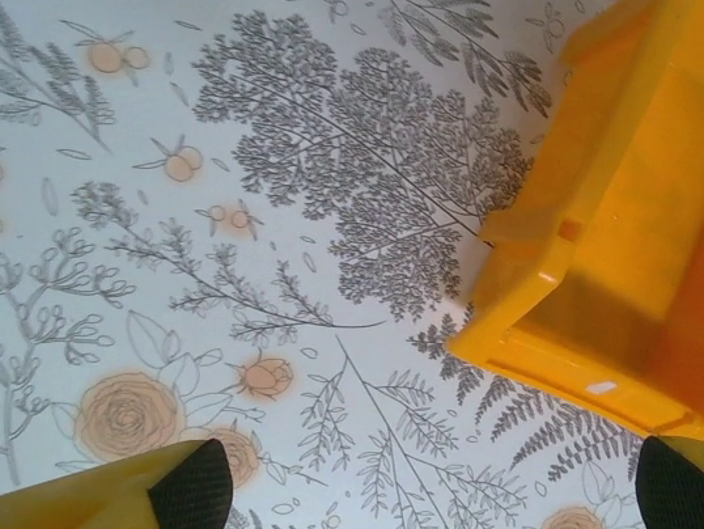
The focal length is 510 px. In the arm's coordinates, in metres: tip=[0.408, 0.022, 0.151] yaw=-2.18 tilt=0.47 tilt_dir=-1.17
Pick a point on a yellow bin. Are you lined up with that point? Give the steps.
Yellow bin: at (656, 288)
Where the gripper would land: (350, 339)
Gap right in the picture ≈ 0.153 m
Gap up in the picture ≈ 0.017 m
Picture right, in the arm's axes = (cos(yaw), sin(yaw)) = (cos(-2.18), sin(-2.18)) = (-0.572, -0.820)
Picture up, in the arm's axes = (-sin(yaw), cos(yaw)) = (0.820, -0.572)
Move = gap right * picture right + gap up * picture up = 0.153 * (-0.572, -0.820) + 0.017 * (0.820, -0.572) = (-0.074, -0.135) m
New position = tip + move = (0.408, 0.022) + (-0.074, -0.135) = (0.334, -0.113) m
Distance to move = sqrt((-0.074)^2 + (-0.135)^2) = 0.154 m
Lined up (within 0.02 m)? 0.154 >= 0.02, so no
